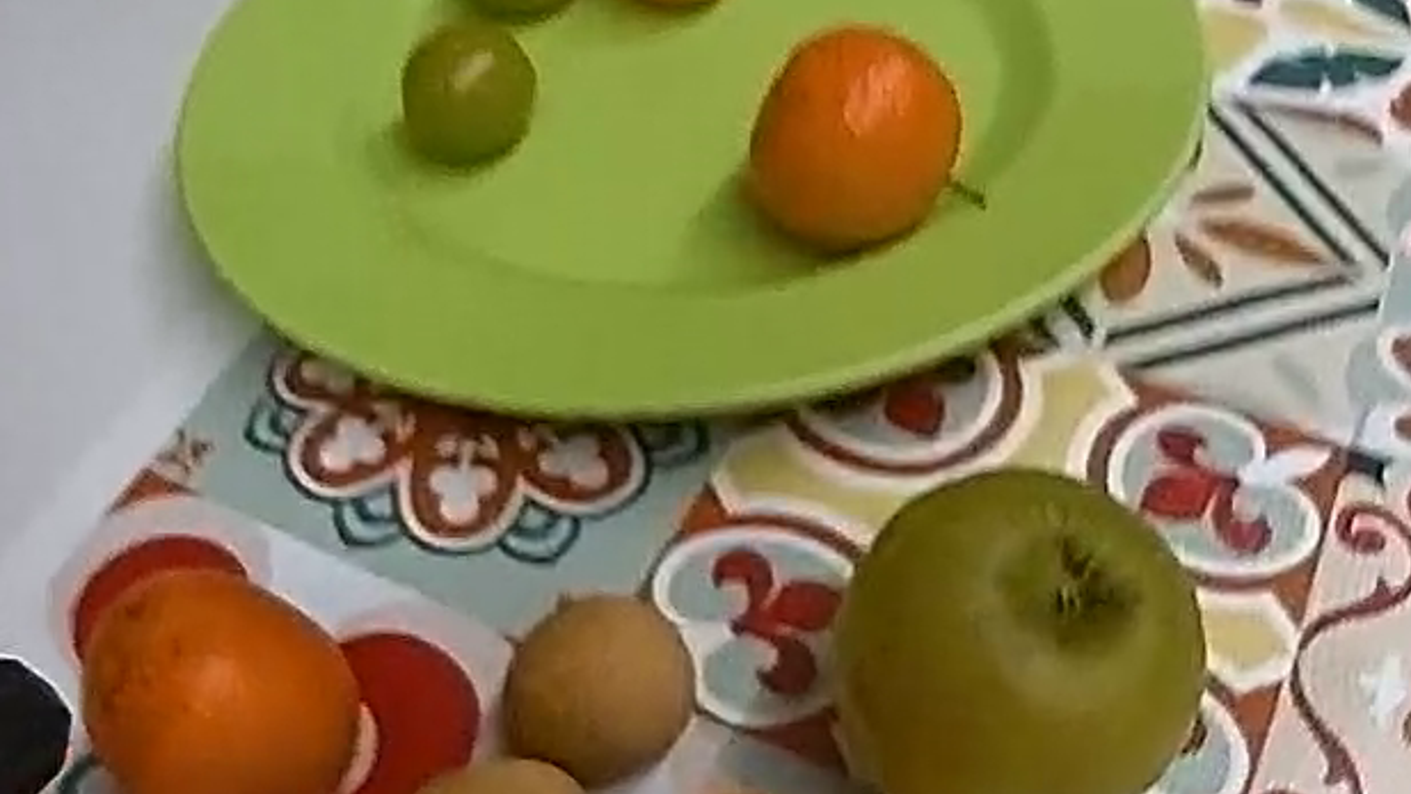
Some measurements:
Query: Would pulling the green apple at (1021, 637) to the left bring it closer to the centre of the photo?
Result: Yes.
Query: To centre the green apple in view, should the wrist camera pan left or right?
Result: Right.
